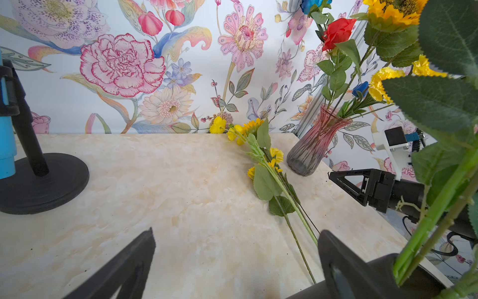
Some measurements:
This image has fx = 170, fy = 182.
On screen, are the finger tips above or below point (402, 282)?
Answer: Above
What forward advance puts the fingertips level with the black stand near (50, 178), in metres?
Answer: About 0.16 metres
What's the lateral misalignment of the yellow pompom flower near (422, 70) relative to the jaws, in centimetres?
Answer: Right: 34 centimetres
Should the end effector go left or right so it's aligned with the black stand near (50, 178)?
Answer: Left
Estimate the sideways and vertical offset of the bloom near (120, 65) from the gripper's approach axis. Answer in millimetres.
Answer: Left: 253 millimetres, then up: 69 millimetres
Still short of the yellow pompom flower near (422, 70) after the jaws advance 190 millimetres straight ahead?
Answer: Yes
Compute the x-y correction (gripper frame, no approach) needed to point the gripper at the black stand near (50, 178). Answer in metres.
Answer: Left: 0.31 metres, then down: 0.08 metres
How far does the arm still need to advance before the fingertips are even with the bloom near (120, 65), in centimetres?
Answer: About 34 centimetres
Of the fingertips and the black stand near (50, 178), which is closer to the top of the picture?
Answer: The black stand near (50, 178)
